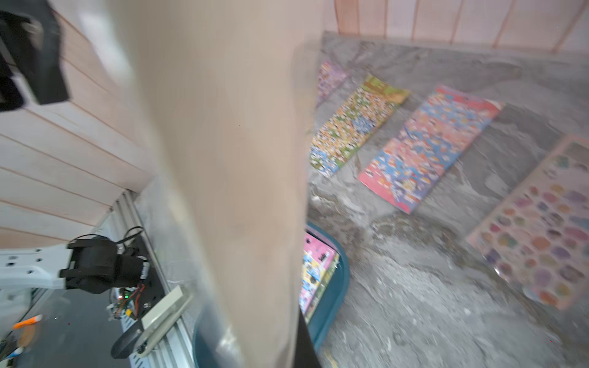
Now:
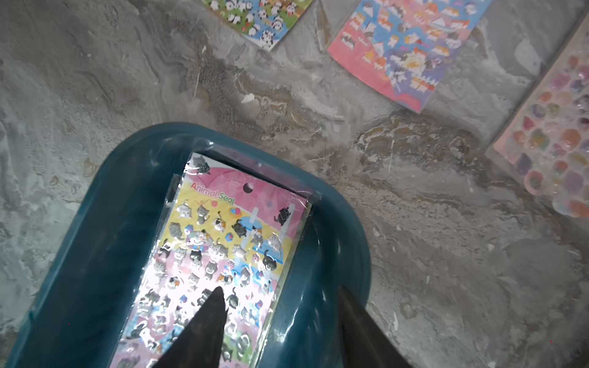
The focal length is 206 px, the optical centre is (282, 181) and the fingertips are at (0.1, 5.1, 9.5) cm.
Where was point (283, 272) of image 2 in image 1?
[320, 286]
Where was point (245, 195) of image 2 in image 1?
[306, 244]
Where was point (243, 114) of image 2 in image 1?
[312, 205]
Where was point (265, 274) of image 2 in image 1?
[310, 285]
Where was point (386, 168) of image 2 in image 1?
[388, 243]
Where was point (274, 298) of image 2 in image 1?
[314, 299]
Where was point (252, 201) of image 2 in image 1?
[309, 247]
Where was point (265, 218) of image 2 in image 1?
[314, 257]
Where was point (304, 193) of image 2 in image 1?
[335, 248]
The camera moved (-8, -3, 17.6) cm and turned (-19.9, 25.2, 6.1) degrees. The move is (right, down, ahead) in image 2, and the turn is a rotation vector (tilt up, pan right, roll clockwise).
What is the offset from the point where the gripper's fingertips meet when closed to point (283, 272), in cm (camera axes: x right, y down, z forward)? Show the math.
Same point in image 1: (320, 286)
Lens distortion: small, but non-square pixels can throw off triangulation
Depth by eye ≈ 15.6 cm
Right of the camera ≈ 0.1 cm
Down from the camera ≈ 6.4 cm
Offset = (right, down, depth) - fingertips = (0.1, 6.4, 15.6) - (0.1, 5.1, 9.5) = (0.0, 1.3, 6.1) cm
Is that point where the fingertips would close? no
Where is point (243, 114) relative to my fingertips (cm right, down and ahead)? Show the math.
Same point in image 1: (312, 205)
Lens distortion: small
Corrected for the turn = (312, 205) rotated by (19.9, -25.2, -6.1) degrees = (217, 133)
Parallax in x = 217 - 243 = -26 px
Pixels from centre = 217 - 282 = -65 px
Depth = (focal length × move right - pixels from centre × move ahead) / parallax = (206 × (-8) - (-65) × 17.6) / (-26) = (-1648 - (-1144)) / (-26) = -504 / (-26) = 19.4 cm
Right of the camera ≈ -3.7 cm
Down from the camera ≈ -5.8 cm
Offset = (right, down, depth) - fingertips = (-3.7, -5.8, 19.4) - (0.1, 5.1, 9.5) = (-3.8, -10.9, 9.9) cm
Is that point where the fingertips would close? no
